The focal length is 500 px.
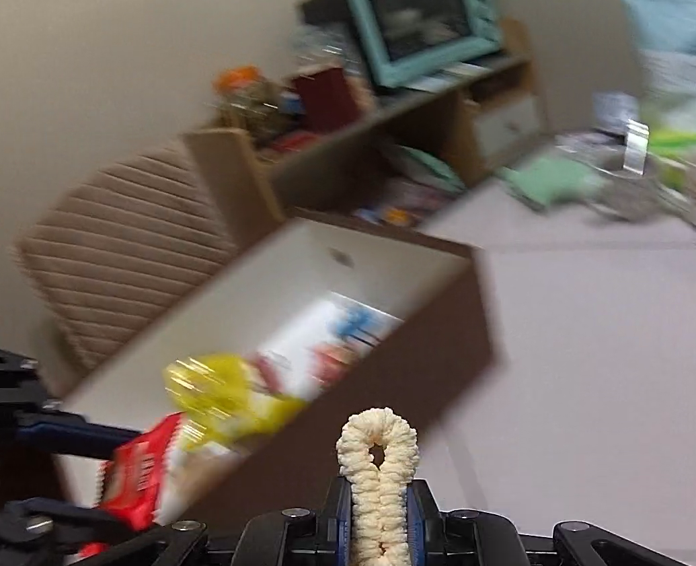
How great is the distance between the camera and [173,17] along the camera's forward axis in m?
1.127

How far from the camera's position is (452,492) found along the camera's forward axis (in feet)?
1.095

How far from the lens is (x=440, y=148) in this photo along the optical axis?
1370 millimetres

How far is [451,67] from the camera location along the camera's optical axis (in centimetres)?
125.1

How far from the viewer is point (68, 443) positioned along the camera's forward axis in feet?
0.627

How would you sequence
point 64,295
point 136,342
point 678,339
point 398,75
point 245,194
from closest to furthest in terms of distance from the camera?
point 678,339, point 136,342, point 64,295, point 245,194, point 398,75

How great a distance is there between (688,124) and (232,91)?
38.27 inches

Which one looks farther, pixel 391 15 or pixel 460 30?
pixel 460 30

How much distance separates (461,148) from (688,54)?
79.4 cm

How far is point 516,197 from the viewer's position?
66.8 centimetres

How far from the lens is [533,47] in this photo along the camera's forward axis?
1276mm

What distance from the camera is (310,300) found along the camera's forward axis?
1.932 feet

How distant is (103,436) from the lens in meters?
0.202

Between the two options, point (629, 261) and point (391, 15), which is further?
point (391, 15)

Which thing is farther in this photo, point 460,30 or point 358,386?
point 460,30

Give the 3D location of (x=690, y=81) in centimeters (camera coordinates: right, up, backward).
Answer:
(46.7, 31.1, -54.8)

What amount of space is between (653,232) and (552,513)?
1.235ft

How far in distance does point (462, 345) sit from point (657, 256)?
10.57 inches

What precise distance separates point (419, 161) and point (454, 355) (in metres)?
0.977

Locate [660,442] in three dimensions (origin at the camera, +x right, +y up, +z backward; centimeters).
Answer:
(22.8, -10.8, -30.0)

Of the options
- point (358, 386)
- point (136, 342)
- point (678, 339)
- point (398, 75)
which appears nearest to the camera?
point (358, 386)

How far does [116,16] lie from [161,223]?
23.31 inches

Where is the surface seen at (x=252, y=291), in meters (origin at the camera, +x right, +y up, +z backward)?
(-0.103, -0.008, -0.538)
